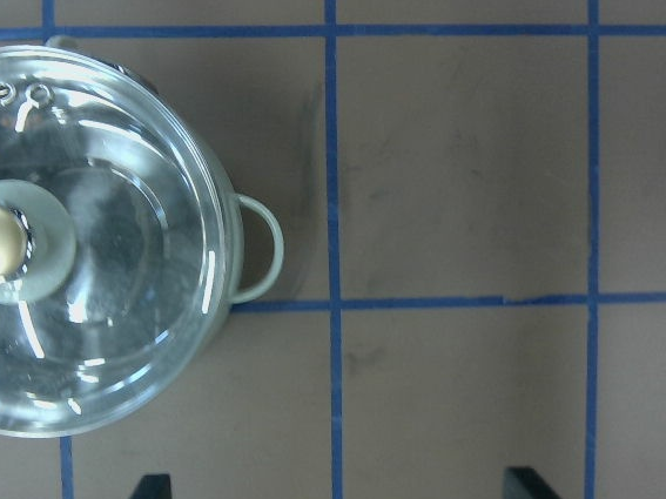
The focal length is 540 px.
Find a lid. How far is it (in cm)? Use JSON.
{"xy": [69, 228], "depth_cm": 32.5}
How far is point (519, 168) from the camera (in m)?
0.487
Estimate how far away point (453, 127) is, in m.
0.482
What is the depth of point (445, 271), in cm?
49.2
